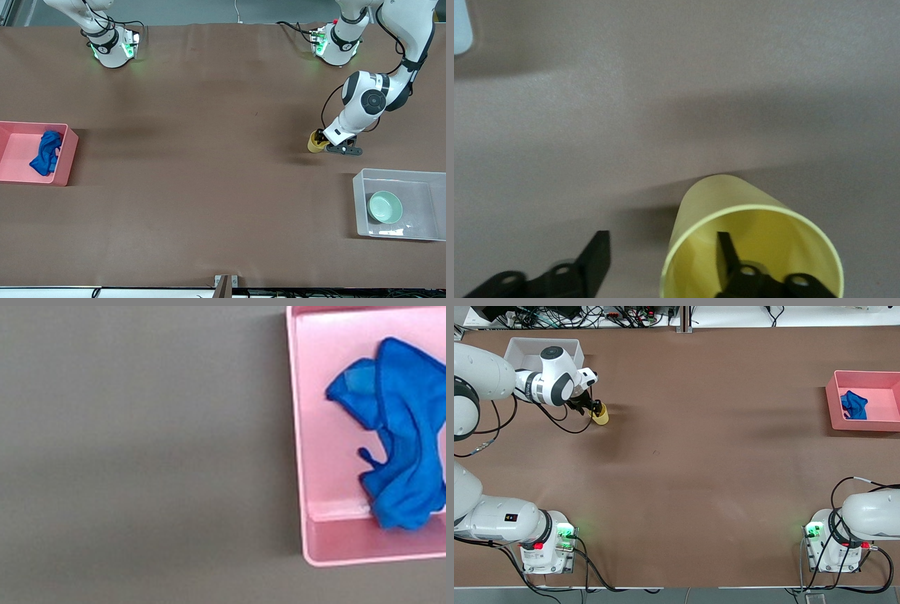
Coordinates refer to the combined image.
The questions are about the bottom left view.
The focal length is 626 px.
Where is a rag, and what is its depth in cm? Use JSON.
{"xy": [398, 438], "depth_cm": 61.4}
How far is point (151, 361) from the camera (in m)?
0.633
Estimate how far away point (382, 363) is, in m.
0.615
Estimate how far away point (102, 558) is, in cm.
66.3
